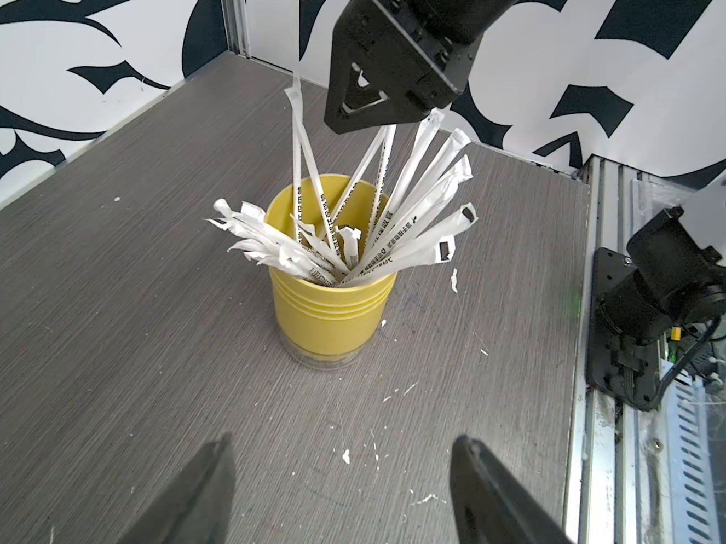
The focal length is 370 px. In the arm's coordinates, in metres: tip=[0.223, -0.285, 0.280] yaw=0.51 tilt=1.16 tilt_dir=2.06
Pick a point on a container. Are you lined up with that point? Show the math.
Container: at (327, 318)
Spot straight below the gripper: (318, 542)
Gap right in the picture ≈ 0.002 m
Gap up in the picture ≈ 0.128 m
Picture right, in the arm's axes = (cos(yaw), sin(yaw)) = (cos(0.51), sin(0.51)) = (0.873, 0.488)
Picture up, in the arm's axes = (-sin(yaw), cos(yaw)) = (-0.488, 0.873)
Move = gap right · picture right + gap up · picture up = 0.002 · (0.873, 0.488) + 0.128 · (-0.488, 0.873) = (-0.061, 0.113) m
Target = tip + move = (0.223, -0.285) + (-0.061, 0.113) = (0.162, -0.172) m
Distance to move = √((-0.061)² + 0.113²) = 0.128 m
Lined up (within 0.02 m)? 0.128 ≥ 0.02, so no
